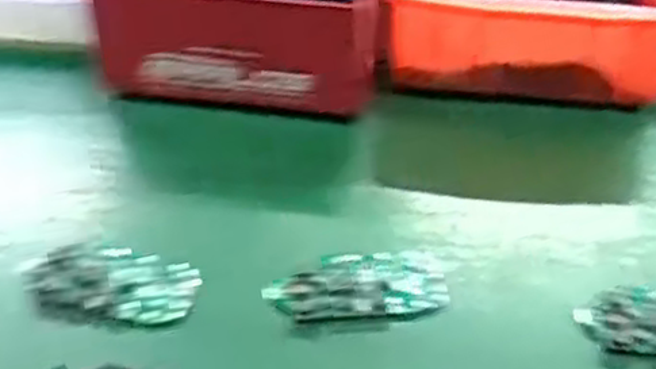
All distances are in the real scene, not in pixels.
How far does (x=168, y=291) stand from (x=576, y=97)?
1.048ft

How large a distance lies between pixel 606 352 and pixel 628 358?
0.013m

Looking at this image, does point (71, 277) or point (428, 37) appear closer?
point (71, 277)

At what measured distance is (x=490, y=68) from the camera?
0.683 m

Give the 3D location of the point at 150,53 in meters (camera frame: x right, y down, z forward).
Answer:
(-0.118, -0.088, 0.665)

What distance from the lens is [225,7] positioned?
2.116 ft

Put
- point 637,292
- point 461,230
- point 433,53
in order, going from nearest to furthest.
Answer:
point 637,292
point 461,230
point 433,53

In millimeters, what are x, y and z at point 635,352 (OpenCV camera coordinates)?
(174, 95, 547)

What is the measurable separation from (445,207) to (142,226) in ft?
0.637

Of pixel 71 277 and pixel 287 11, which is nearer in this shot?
pixel 71 277

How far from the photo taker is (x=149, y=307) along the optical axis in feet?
1.861

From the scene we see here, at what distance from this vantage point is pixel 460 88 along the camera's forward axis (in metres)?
0.702

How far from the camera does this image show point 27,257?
599 mm

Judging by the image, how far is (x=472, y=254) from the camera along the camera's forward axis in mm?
601

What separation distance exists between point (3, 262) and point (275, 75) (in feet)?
0.692

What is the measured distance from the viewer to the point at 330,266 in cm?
58.5

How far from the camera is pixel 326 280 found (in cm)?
57.5

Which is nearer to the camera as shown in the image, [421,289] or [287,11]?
[421,289]

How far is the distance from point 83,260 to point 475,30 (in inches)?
11.63

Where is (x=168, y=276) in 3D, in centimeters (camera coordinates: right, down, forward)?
(-9.3, 5.4, 58.2)

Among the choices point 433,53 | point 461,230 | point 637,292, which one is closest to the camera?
point 637,292

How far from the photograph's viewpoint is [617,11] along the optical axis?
0.636 m
